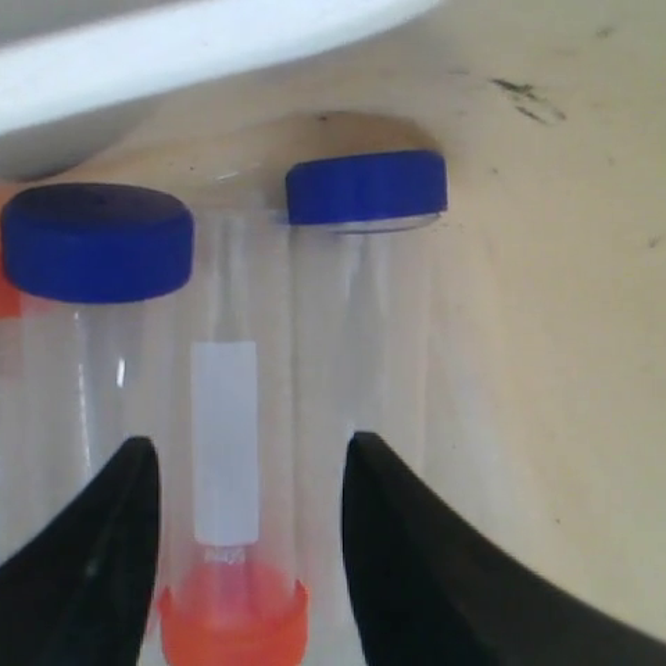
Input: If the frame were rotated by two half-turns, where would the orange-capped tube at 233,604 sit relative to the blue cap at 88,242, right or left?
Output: right
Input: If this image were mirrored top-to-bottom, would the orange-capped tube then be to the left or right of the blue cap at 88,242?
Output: right
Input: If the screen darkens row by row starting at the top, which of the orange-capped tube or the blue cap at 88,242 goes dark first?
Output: the blue cap
